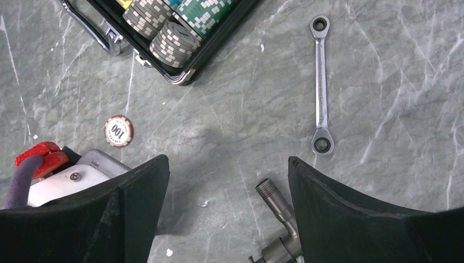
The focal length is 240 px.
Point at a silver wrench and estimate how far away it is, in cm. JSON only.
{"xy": [320, 87], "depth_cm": 24.0}
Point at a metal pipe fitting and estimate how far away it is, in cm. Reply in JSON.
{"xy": [279, 216], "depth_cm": 24.2}
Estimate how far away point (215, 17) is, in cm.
22.6
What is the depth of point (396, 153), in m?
0.23
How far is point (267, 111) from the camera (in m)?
0.26
